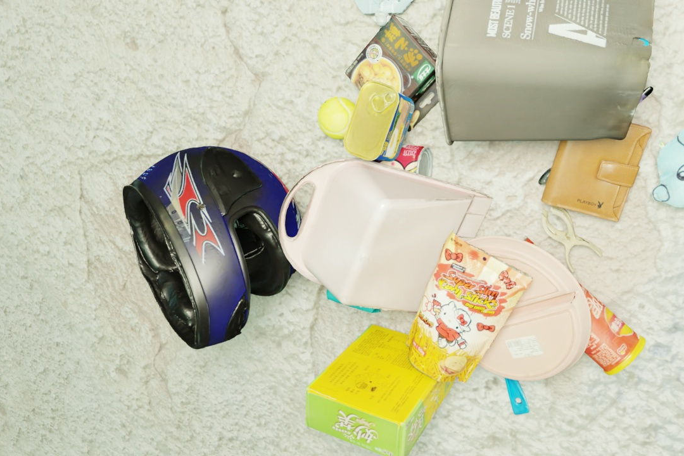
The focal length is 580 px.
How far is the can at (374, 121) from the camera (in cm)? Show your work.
Edges: (390, 86), (365, 160)
Physical size: about 10.7 cm
Size in the image = sqrt((390 - 365)^2 + (160 - 86)^2) = 78 px
Depth = focal length * physical size / size in the image = 580 * 10.7 / 78 = 79.6 cm
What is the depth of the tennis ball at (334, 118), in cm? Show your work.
Edges: (345, 97), (331, 138)
Physical size: about 6.6 cm
Size in the image = sqrt((345 - 331)^2 + (138 - 97)^2) = 43 px
Depth = focal length * physical size / size in the image = 580 * 6.6 / 43 = 89.0 cm
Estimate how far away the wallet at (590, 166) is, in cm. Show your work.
Edges: (631, 123), (600, 218)
Physical size: about 13.3 cm
Size in the image = sqrt((631 - 600)^2 + (218 - 123)^2) = 100 px
Depth = focal length * physical size / size in the image = 580 * 13.3 / 100 = 77.1 cm
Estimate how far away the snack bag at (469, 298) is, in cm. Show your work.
Edges: (493, 255), (425, 374)
Physical size: about 19.1 cm
Size in the image = sqrt((493 - 425)^2 + (374 - 255)^2) = 137 px
Depth = focal length * physical size / size in the image = 580 * 19.1 / 137 = 80.9 cm
